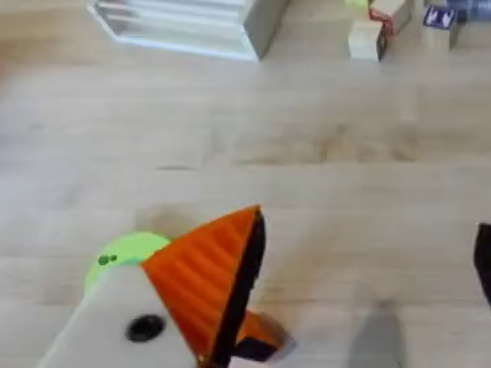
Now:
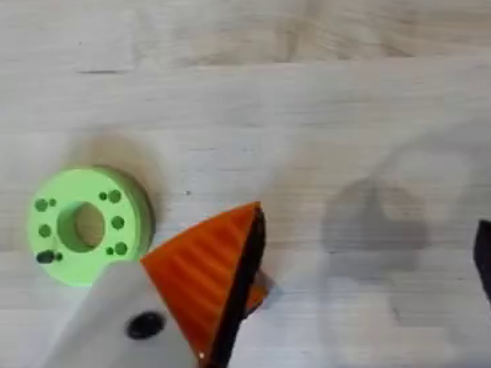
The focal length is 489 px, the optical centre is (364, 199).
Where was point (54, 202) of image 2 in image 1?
[115, 257]
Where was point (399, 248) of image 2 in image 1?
[403, 307]
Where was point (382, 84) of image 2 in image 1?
[391, 179]
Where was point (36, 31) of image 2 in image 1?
[133, 140]
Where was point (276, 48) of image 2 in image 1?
[312, 155]
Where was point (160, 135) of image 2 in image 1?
[212, 213]
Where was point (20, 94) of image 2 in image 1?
[108, 182]
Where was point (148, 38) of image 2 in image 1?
[217, 146]
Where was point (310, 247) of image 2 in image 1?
[325, 305]
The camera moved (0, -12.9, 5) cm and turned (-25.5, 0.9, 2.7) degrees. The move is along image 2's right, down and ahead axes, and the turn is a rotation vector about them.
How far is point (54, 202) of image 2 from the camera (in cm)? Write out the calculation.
In image 1: (115, 257)
Lens distortion: small
Without the rotation = (115, 257) rotated by (25.5, -0.9, -2.7) degrees = (92, 46)
Disparity in y = 46 - 202 = -156 px
Pixels from centre = 46 - 199 = -153 px
Depth = (focal length * move down - pixels from centre * move ahead) / disparity = (489 * (-12.9) - (-153) * 5) / (-156) = (-6308.1 - (-765)) / (-156) = -5543.1 / (-156) = 35.5 cm
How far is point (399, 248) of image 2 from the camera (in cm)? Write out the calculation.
In image 1: (403, 307)
Lens distortion: small
Without the rotation = (403, 307) rotated by (25.5, -0.9, -2.7) degrees = (395, 84)
Disparity in y = 84 - 248 = -164 px
Pixels from centre = 84 - 199 = -115 px
Depth = (focal length * move down - pixels from centre * move ahead) / disparity = (489 * (-12.9) - (-115) * 5) / (-164) = (-6308.1 - (-575)) / (-164) = -5733.1 / (-164) = 35.0 cm
